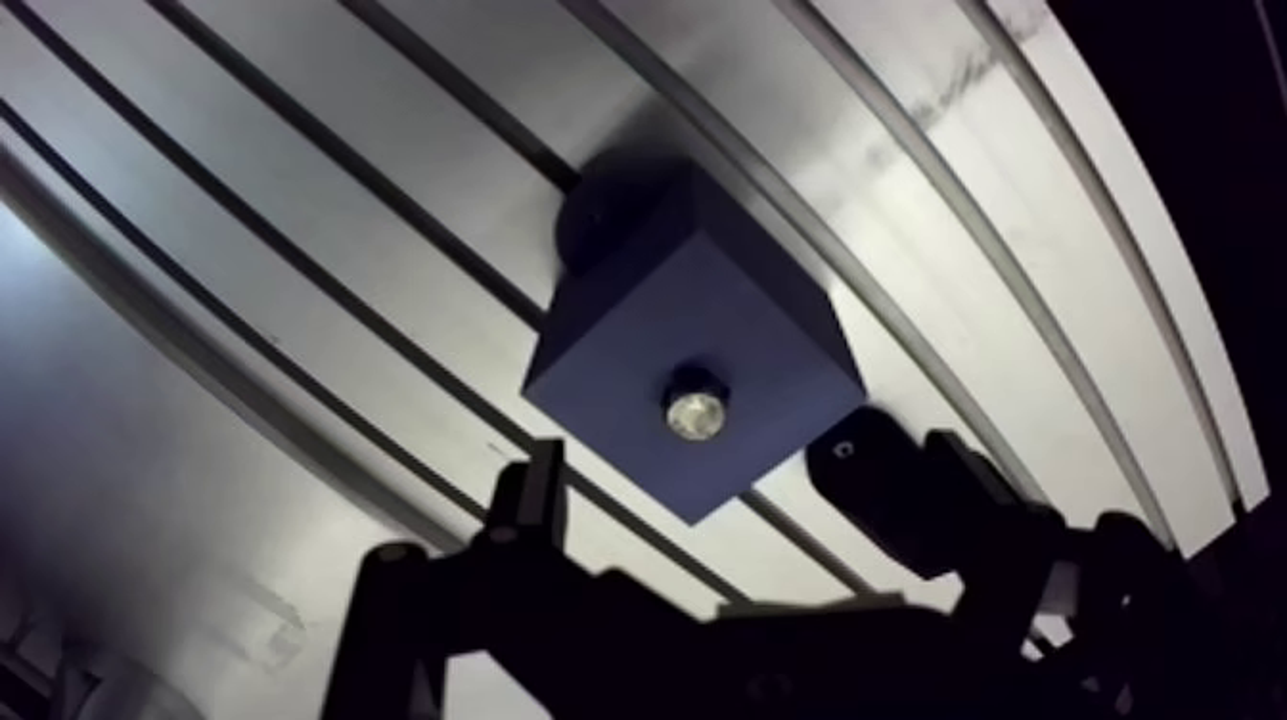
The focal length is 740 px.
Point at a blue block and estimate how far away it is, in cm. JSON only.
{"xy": [699, 299], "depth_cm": 19.8}
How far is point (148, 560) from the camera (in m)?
0.376
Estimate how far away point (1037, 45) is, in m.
0.210
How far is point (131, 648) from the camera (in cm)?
43.8
